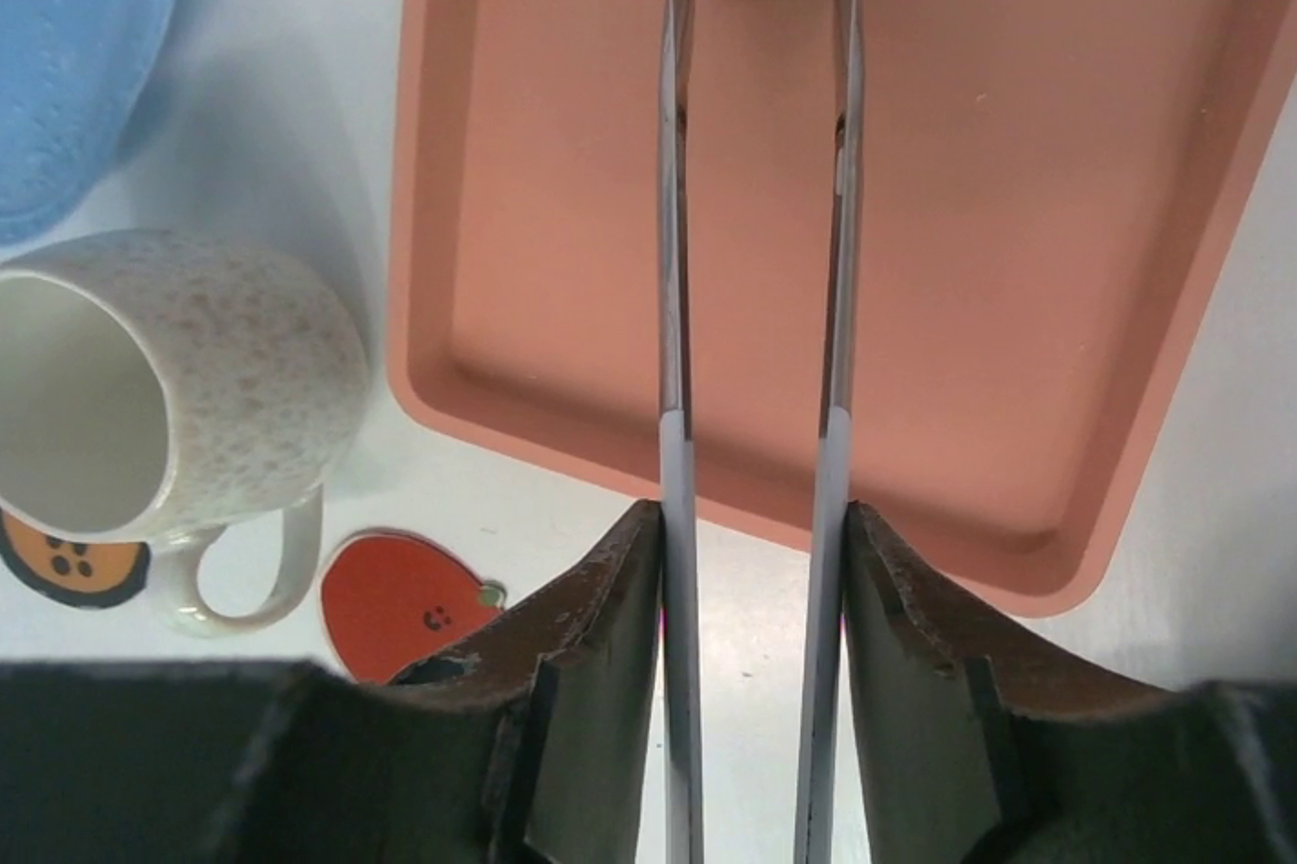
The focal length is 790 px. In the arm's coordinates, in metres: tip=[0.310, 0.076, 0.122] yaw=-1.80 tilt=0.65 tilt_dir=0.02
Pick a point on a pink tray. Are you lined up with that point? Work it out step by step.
Pink tray: pixel (1072, 110)
Where the gripper would land if it went straight down: (816, 397)
Gap right in the picture ≈ 0.068 m
Gap up in the picture ≈ 0.084 m
Picture right, in the arm's axes = (cos(yaw), sin(yaw)) = (cos(-1.80), sin(-1.80)) = (-0.227, -0.974)
Picture up, in the arm's axes = (-sin(yaw), cos(yaw)) = (0.974, -0.227)
Move = gap right × picture right + gap up × picture up = 0.068 × (-0.227, -0.974) + 0.084 × (0.974, -0.227) = (0.066, -0.085) m
Target = tip + move = (0.310, 0.076) + (0.066, -0.085) = (0.376, -0.009) m
Distance to move = √(0.066² + (-0.085)²) = 0.108 m
Lined up (within 0.02 m)? 0.108 ≥ 0.02, so no
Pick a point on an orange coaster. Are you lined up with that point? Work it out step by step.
Orange coaster: pixel (408, 601)
Where the gripper would land if it went straight down: (816, 397)
Gap right in the picture ≈ -0.161 m
Gap up in the picture ≈ -0.092 m
Picture right, in the arm's axes = (cos(yaw), sin(yaw)) = (cos(-1.80), sin(-1.80)) = (-0.227, -0.974)
Picture up, in the arm's axes = (-sin(yaw), cos(yaw)) = (0.974, -0.227)
Move = gap right × picture right + gap up × picture up = -0.161 × (-0.227, -0.974) + (-0.092) × (0.974, -0.227) = (-0.053, 0.178) m
Target = tip + move = (0.310, 0.076) + (-0.053, 0.178) = (0.257, 0.254) m
Distance to move = √((-0.053)² + 0.178²) = 0.186 m
Lined up (within 0.02 m)? 0.186 ≥ 0.02, so no
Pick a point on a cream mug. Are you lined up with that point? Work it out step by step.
Cream mug: pixel (177, 362)
Where the gripper would land if it went straight down: (816, 397)
Gap right in the picture ≈ -0.161 m
Gap up in the picture ≈ 0.018 m
Picture right, in the arm's axes = (cos(yaw), sin(yaw)) = (cos(-1.80), sin(-1.80)) = (-0.227, -0.974)
Picture up, in the arm's axes = (-sin(yaw), cos(yaw)) = (0.974, -0.227)
Move = gap right × picture right + gap up × picture up = -0.161 × (-0.227, -0.974) + 0.018 × (0.974, -0.227) = (0.054, 0.153) m
Target = tip + move = (0.310, 0.076) + (0.054, 0.153) = (0.364, 0.229) m
Distance to move = √(0.054² + 0.153²) = 0.162 m
Lined up (within 0.02 m)? 0.162 ≥ 0.02, so no
